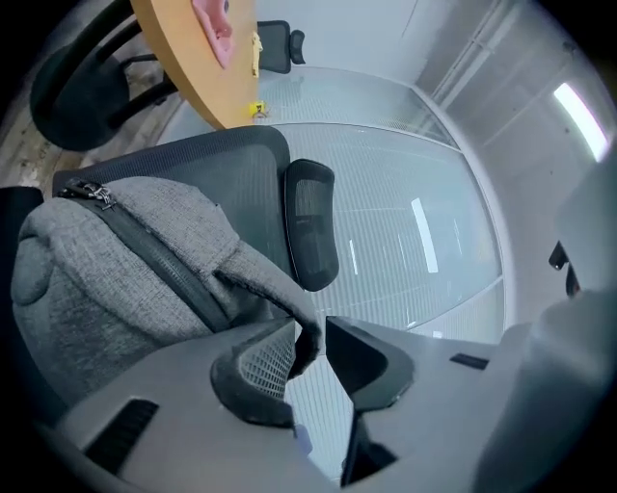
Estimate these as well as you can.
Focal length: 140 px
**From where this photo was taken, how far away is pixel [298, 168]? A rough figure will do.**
Roughly 316 mm.

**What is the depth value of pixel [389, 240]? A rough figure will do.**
Roughly 575 mm.

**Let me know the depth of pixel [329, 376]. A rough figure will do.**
Roughly 449 mm.

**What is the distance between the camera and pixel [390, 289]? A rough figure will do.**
Roughly 538 mm.

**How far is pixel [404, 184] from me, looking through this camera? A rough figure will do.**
Roughly 635 mm.

